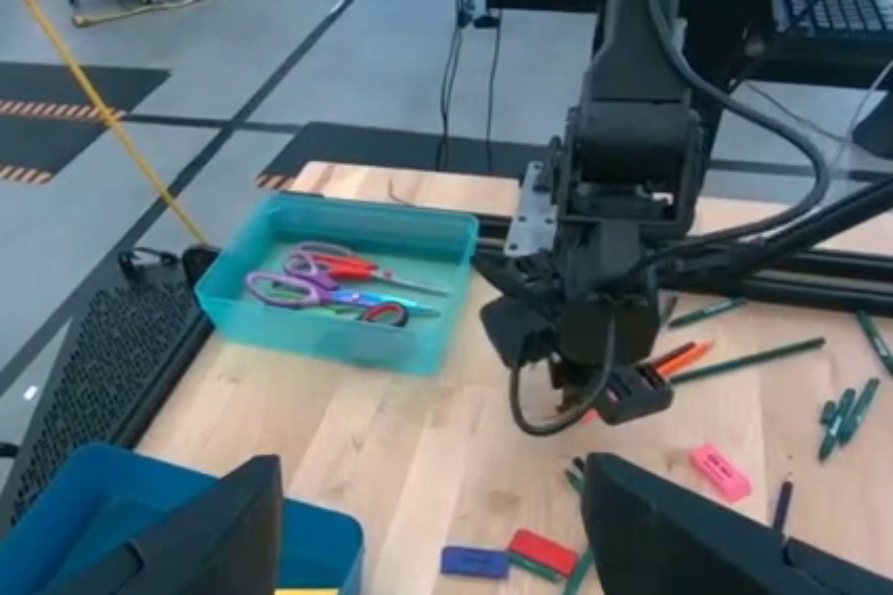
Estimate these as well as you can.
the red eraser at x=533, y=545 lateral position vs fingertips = 0.111 metres right
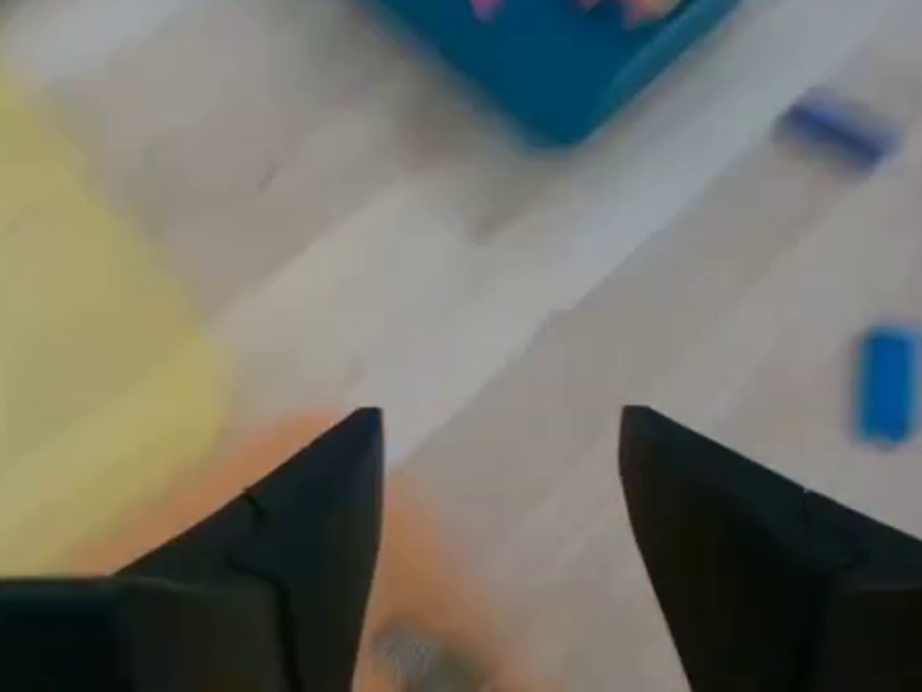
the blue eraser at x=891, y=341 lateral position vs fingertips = 0.184 metres right
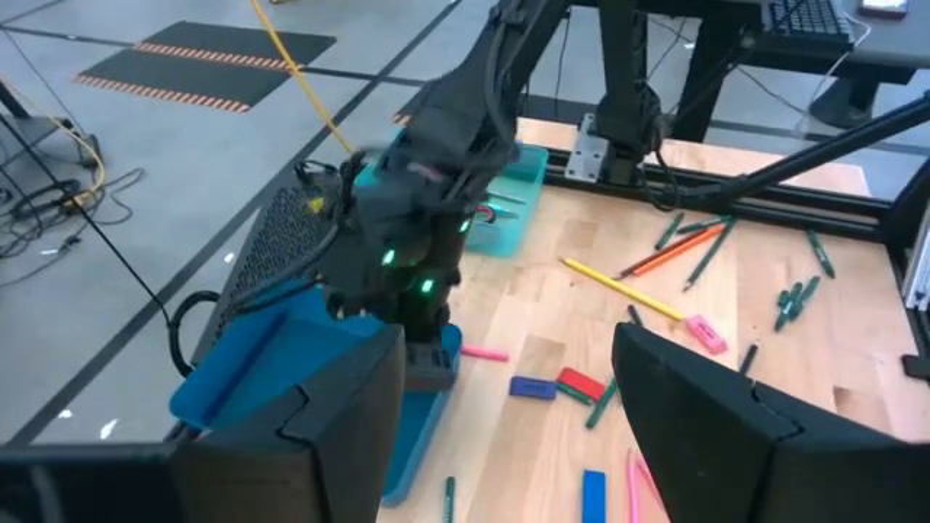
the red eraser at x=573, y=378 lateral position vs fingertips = 0.105 metres right
